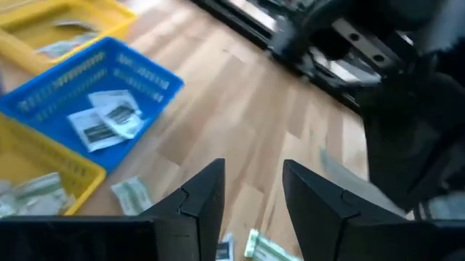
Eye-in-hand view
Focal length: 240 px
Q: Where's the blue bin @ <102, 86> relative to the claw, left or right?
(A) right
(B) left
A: B
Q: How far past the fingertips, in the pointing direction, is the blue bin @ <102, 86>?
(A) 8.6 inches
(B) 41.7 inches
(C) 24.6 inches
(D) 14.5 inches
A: A
